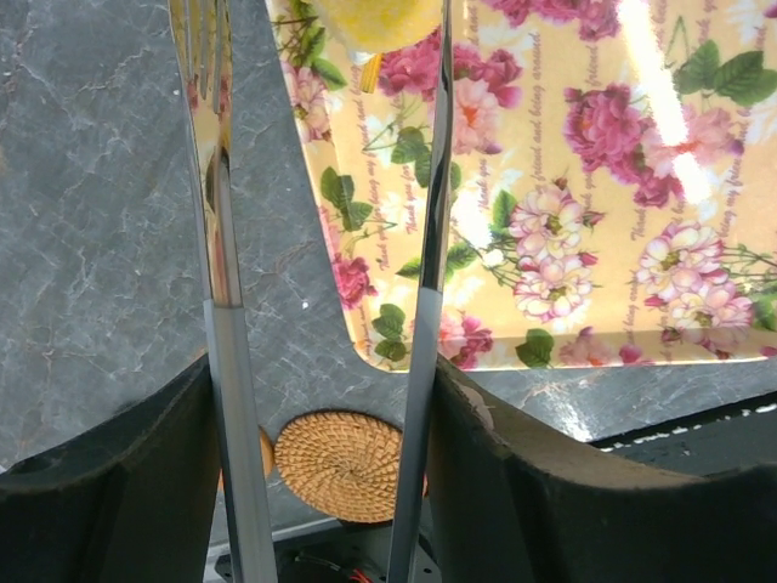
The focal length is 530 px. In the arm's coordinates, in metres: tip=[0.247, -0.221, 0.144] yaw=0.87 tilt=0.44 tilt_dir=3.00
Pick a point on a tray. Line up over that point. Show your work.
Tray: pixel (644, 236)
Spot straight below the gripper: (387, 205)
Offset right in the image ≈ 0.118 m
Offset up in the image ≈ -0.005 m
Image right, in the arm's axes = (cos(yaw), sin(yaw)) = (cos(0.87), sin(0.87)) = (0.645, 0.764)
Image up, in the arm's axes = (-sin(yaw), cos(yaw)) = (-0.764, 0.645)
Move = offset right × image right + offset up × image up = 0.118 × (0.645, 0.764) + (-0.005) × (-0.764, 0.645) = (0.080, 0.087) m
Target = tip + move = (0.247, -0.221) + (0.080, 0.087) = (0.327, -0.134) m
Distance to move = √(0.080² + 0.087²) = 0.118 m
Lined up before moving (within 0.02 m)? 0.118 ≥ 0.02, so no
